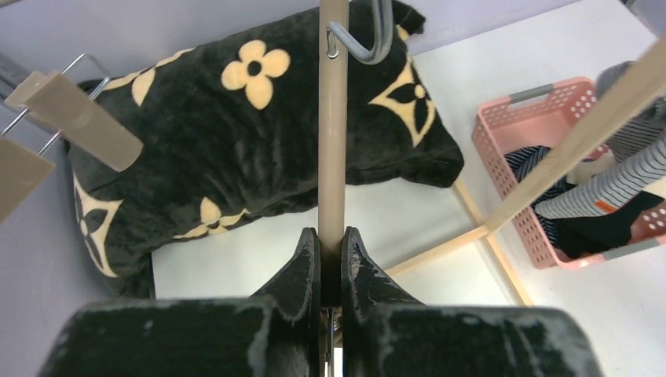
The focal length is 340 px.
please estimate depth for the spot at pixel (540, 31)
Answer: Close to 73.5 centimetres.
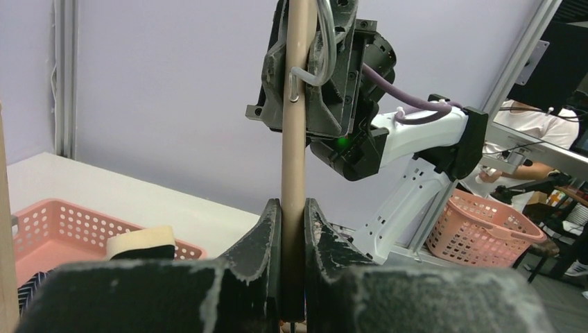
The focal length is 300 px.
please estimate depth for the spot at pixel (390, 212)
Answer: Close to 51.4 centimetres.
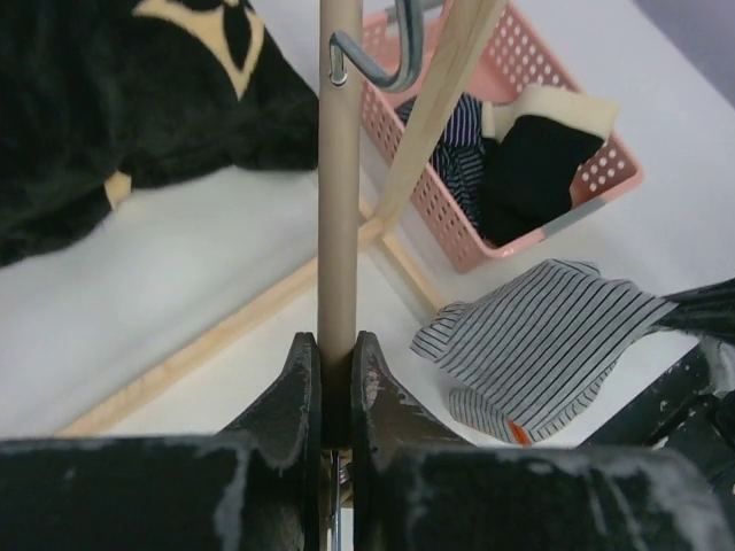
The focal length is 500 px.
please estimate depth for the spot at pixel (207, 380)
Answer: Close to 45.9 centimetres.
